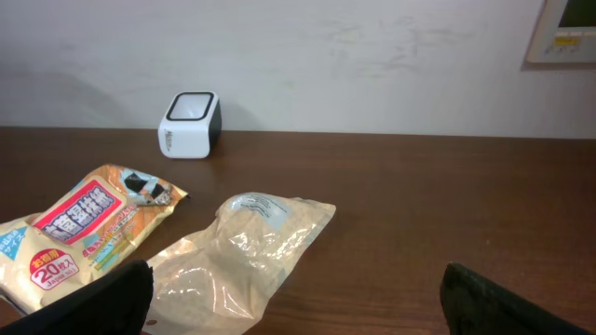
Swinging the camera to the left, is the yellow snack bag near column 67, row 243 lost from view earlier or later than the middle of the current shot? later
Which direction in the camera image, left or right, would you advise sending the gripper so it ends up farther from the white packet near column 222, row 270? right
